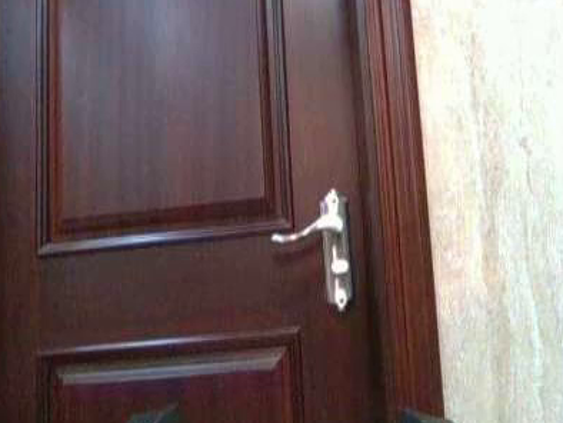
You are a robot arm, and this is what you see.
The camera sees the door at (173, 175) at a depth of 815 millimetres.
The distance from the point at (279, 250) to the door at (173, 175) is 212 millimetres.
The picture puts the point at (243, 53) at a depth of 844 millimetres.
